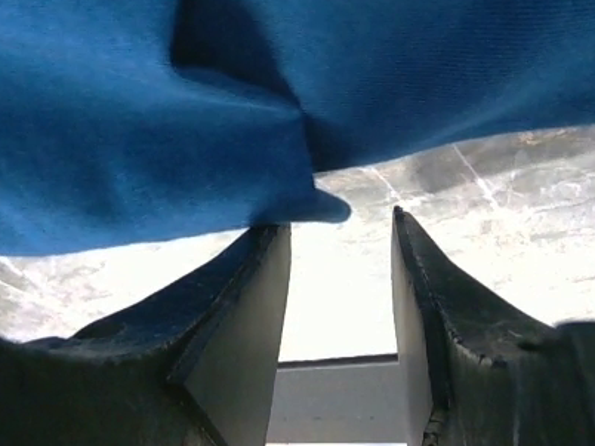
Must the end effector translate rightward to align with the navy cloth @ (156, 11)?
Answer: no
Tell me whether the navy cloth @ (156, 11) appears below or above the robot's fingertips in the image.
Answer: above
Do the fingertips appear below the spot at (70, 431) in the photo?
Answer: no
